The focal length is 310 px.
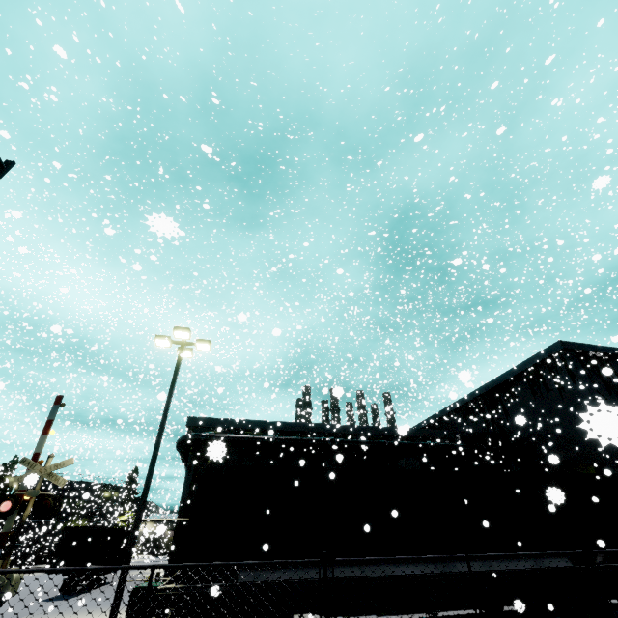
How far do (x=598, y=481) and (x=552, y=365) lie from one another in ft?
65.4

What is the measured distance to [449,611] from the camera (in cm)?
1258

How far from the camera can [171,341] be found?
14289 mm

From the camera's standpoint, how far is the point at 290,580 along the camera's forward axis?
7.75 m

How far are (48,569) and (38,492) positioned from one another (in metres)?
11.3

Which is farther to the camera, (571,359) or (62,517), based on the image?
(62,517)

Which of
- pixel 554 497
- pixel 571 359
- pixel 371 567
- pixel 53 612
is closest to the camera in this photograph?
pixel 554 497

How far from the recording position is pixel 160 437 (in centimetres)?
1185

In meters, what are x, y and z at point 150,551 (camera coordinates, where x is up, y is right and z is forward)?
(-45.61, -29.83, 58.03)

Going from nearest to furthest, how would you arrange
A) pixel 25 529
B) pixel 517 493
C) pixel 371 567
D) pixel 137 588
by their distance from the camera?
pixel 371 567
pixel 517 493
pixel 137 588
pixel 25 529

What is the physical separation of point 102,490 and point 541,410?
73.6 meters

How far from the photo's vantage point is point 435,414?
1629 inches

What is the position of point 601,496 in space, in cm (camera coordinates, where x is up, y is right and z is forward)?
(-680, 1058, 1120)

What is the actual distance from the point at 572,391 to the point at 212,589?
31077 mm

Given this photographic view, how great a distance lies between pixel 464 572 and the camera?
8711mm

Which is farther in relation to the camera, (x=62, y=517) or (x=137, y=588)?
(x=62, y=517)

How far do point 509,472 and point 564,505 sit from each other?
198 centimetres

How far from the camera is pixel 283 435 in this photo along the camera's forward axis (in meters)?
27.2

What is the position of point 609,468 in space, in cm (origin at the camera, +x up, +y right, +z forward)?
(-1182, 2225, 2286)

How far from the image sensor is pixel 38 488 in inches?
452

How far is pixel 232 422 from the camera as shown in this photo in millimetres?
25891

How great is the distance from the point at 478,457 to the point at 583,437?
8.61 m

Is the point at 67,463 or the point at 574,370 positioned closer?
the point at 67,463
